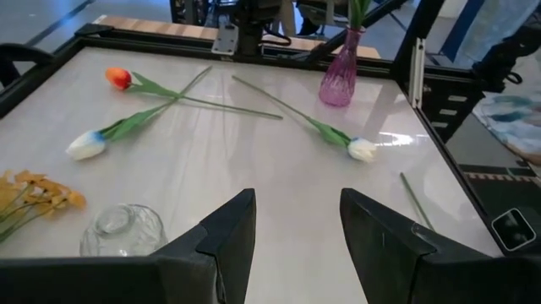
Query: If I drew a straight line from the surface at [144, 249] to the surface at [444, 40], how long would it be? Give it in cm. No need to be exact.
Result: Approximately 355 cm.
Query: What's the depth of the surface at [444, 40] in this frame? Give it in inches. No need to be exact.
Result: Approximately 114 in.
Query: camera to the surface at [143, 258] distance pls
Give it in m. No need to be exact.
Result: Approximately 0.04 m.
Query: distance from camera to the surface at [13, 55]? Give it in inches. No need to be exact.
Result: Approximately 19 in.
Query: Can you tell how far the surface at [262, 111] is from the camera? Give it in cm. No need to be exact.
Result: Approximately 52 cm.
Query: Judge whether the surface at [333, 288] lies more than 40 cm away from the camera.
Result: No.
